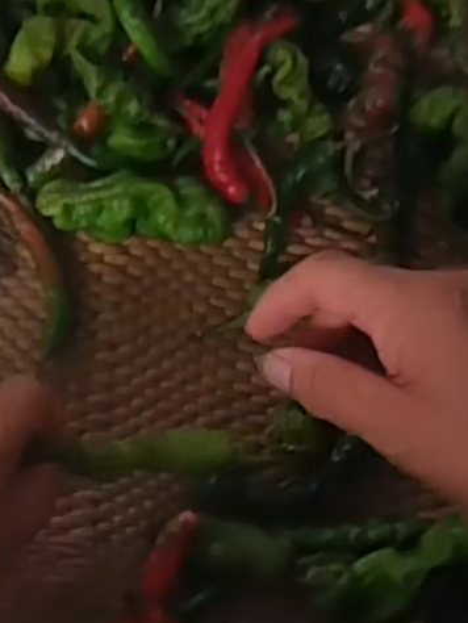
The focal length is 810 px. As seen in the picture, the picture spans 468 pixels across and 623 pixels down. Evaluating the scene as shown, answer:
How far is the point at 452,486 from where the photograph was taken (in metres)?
0.252

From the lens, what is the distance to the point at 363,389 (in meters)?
0.272

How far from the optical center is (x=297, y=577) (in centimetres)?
34.2

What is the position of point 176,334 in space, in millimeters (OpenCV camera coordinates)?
(-29, 12, 409)

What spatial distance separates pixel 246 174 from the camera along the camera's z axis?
40.6cm

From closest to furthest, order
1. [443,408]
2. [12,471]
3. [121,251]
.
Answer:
[443,408] < [12,471] < [121,251]

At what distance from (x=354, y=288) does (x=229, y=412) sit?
14.6cm

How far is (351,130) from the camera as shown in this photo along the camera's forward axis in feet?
1.350

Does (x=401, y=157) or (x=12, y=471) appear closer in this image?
(x=12, y=471)

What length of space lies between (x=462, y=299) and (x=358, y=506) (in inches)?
6.07

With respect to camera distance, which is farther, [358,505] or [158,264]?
[158,264]

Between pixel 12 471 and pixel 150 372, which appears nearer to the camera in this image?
pixel 12 471

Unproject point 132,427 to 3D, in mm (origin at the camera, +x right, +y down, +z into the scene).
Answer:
(-50, 57, 393)

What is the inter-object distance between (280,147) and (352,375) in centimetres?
19.5

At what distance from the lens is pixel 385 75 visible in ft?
1.317

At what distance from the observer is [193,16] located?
402 mm

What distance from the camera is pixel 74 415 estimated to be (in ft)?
1.283

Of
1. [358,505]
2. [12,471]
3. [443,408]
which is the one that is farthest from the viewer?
[358,505]

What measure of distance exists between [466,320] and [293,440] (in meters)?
0.145

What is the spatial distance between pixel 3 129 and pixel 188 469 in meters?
0.198

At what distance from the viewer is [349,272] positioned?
278 mm

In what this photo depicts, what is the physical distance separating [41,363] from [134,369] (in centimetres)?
4.7

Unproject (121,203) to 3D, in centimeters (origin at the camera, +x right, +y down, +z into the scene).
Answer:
(-5.6, -5.3, 39.3)
